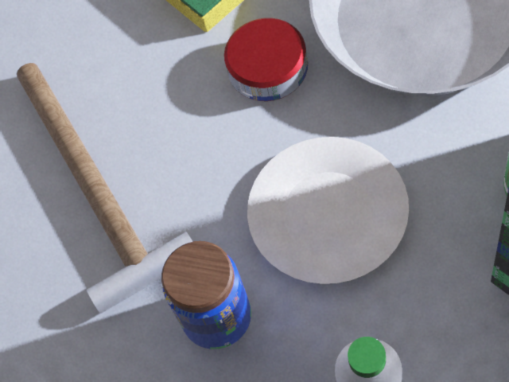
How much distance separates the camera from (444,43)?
3.687 ft

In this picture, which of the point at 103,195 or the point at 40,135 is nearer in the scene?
the point at 103,195

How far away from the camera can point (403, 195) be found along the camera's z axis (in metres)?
1.04

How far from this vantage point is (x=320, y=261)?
1030mm

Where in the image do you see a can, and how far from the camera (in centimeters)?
[266,59], 110.6 centimeters

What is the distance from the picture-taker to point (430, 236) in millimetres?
1037

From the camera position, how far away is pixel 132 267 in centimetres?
103.3

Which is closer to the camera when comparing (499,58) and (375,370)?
(375,370)

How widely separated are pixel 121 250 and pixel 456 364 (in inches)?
13.11

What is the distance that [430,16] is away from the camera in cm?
114.0

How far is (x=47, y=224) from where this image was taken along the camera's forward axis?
109.4 centimetres

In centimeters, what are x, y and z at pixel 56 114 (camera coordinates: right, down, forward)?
(-20.4, -7.8, 112.0)

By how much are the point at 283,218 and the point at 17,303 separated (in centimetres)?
27.3

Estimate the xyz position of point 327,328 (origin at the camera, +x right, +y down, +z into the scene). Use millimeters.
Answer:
(68, 128, 1010)

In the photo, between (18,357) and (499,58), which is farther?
(499,58)

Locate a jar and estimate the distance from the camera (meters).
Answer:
(206, 294), 0.919 meters

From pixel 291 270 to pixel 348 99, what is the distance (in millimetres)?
201

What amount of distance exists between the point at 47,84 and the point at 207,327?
1.149 ft

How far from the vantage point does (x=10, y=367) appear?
1.03 metres
